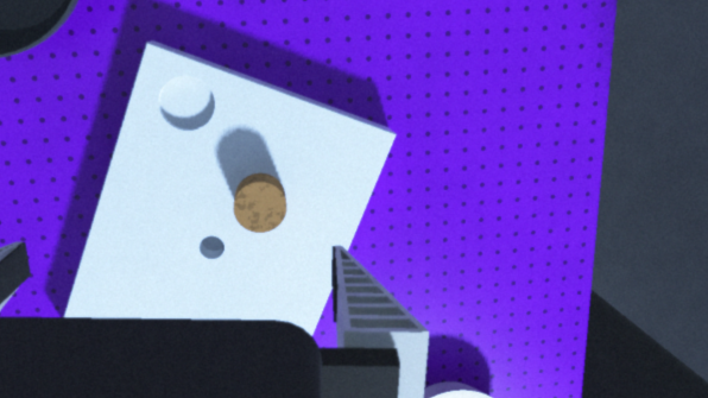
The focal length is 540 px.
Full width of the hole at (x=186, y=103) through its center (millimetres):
22 mm
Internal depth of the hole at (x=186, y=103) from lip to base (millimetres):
3 mm
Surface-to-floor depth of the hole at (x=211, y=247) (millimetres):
9 mm
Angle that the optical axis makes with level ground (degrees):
70°
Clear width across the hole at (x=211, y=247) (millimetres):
11 mm
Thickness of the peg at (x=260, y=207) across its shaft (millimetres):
21 mm
